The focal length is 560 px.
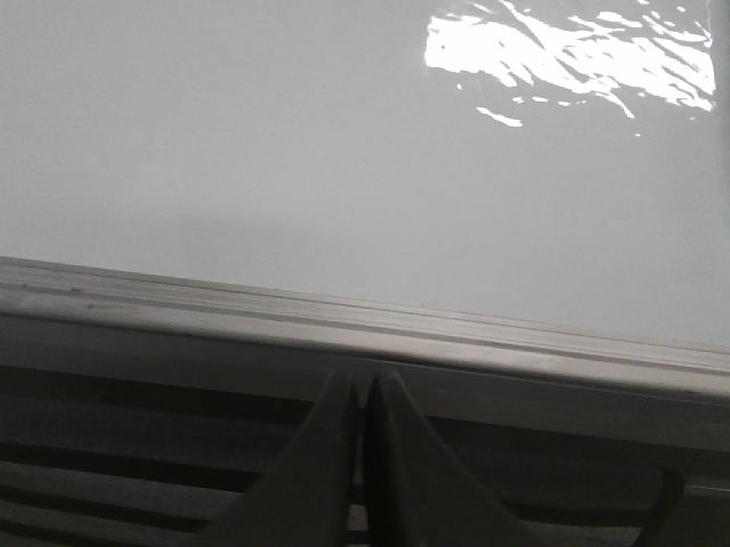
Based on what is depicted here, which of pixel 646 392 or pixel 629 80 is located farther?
pixel 629 80

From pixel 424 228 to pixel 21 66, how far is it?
0.538 ft

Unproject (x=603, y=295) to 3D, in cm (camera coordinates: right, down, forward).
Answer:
(8.8, 1.7, 21.0)

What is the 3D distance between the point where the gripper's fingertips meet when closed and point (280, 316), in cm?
8.7

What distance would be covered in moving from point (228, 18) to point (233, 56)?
15 mm

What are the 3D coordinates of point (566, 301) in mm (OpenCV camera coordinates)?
(74, 19, 209)

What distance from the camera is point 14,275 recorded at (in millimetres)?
198

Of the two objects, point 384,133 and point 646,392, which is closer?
point 646,392

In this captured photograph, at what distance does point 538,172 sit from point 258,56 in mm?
116

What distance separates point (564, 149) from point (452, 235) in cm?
5.4

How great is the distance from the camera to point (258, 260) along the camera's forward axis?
20.8 cm

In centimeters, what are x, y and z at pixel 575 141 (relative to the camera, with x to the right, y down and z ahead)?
(8.0, -4.2, 21.7)

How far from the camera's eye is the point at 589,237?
21.3 cm

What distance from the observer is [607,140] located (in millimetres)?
217

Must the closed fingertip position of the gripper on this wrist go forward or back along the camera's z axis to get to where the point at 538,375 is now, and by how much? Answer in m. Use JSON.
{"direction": "forward", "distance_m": 0.075}

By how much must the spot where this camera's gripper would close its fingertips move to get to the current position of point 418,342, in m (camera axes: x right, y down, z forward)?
(0.018, -0.002, 0.076)

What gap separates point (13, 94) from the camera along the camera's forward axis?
0.212 meters

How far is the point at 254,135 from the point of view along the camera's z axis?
0.214 m

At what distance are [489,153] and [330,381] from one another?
137mm

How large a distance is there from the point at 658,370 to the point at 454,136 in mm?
110

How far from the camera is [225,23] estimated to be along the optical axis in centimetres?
21.8

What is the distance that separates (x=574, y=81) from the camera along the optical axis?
0.718ft

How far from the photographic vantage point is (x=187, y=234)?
20.9 centimetres

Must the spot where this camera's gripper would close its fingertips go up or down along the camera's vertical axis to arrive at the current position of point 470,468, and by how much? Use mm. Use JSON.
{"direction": "down", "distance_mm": 47}
